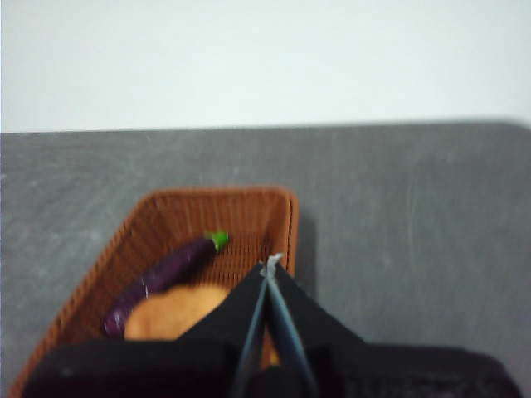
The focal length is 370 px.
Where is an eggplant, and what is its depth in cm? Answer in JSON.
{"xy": [162, 278], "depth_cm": 35.7}
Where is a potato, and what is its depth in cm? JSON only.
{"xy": [170, 317], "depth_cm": 29.9}
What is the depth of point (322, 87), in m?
0.726
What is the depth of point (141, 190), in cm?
59.6
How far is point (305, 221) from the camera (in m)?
0.503
